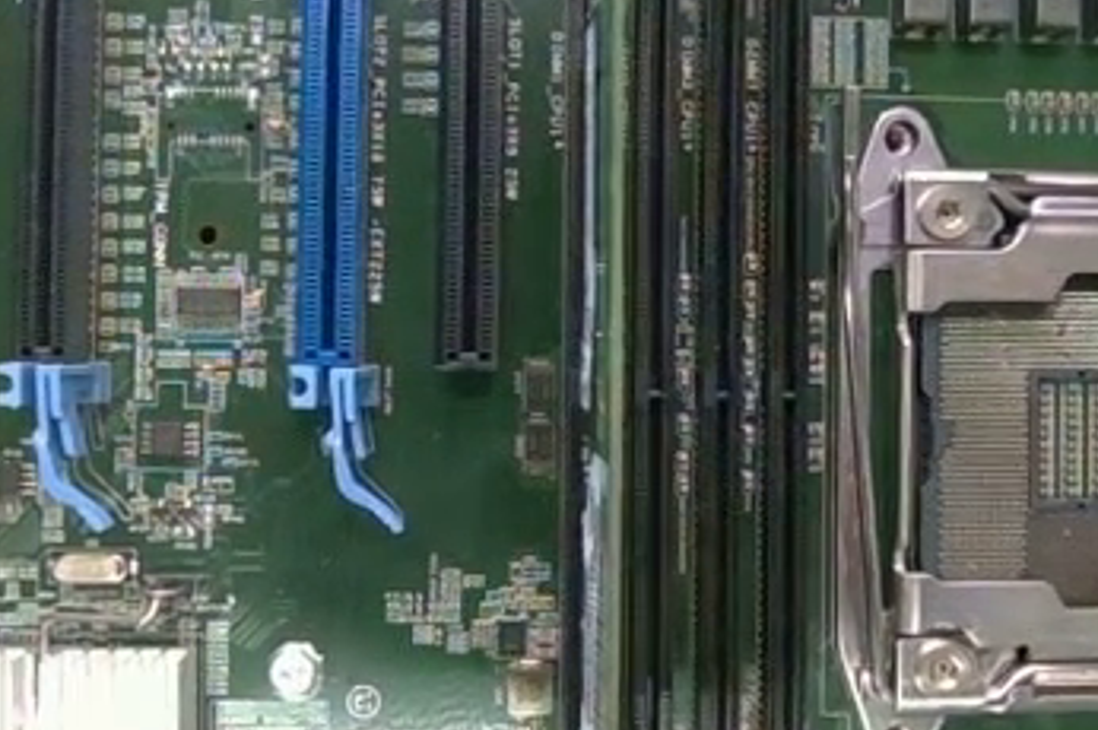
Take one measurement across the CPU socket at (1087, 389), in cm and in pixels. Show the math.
Actual size ≈ 8.3 cm
Edges: (1086, 177), (1091, 710)
Size in pixels = √((1091 - 1086)² + (710 - 177)²) = 533 px
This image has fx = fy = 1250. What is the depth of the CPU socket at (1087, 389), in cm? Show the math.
Distance from the camera = focal length · actual size / size in pixels = 1250 · 8.3 / 533 = 19.5 cm
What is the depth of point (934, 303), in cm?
19.0
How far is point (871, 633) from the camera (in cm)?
19.3
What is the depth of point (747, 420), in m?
0.193
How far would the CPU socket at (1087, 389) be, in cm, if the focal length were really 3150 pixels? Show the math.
Distance from the camera = focal length · actual size / size in pixels = 3150 · 8.3 / 533 = 49.1 cm
